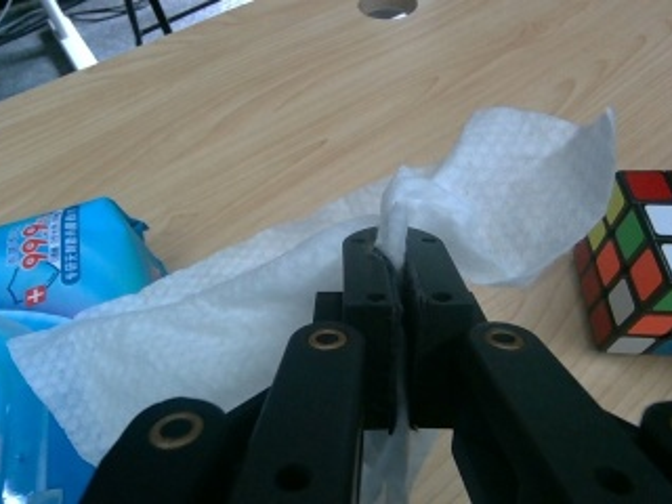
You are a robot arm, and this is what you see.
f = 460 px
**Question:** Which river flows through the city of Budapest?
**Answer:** The Danube

**Question:** camera to the point at x=28, y=257 distance pls
Measure in cm. Digits only.
**Answer:** 16.2

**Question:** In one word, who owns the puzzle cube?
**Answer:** Unknown

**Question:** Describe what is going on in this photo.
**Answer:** A black gripper is pinching a thin white sheet, like a wipe or tissue, above a light wood-grain table. Blue plastic packaging sits on the left and a scrambled puzzle cube is on the right. Some cables and dark legs can be seen on the floor past the table's edge.

**Question:** Nearer to camera: the point at x=633, y=418, or the point at x=301, y=139?
**Answer:** point at x=633, y=418

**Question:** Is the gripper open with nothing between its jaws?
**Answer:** No, its jaws are closed on a thin white sheet.

**Question:** Would the point at x=649, y=397 be farther from the viewpoint than the point at x=196, y=43?
**Answer:** No

